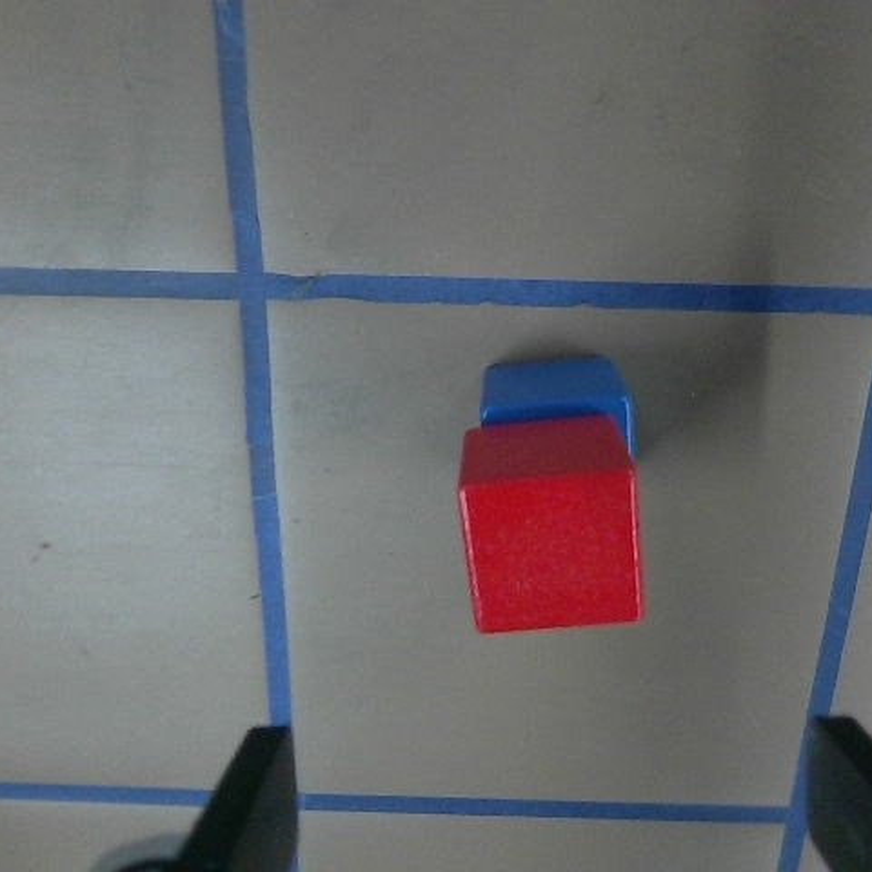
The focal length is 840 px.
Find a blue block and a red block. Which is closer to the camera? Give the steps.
Blue block: at (585, 386), depth ≈ 28.4 cm
Red block: at (545, 485), depth ≈ 23.1 cm
Compare the depths: 23.1 < 28.4
Closer to the camera: red block
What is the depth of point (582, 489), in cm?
23.1
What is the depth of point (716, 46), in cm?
27.7
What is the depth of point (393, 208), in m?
0.296
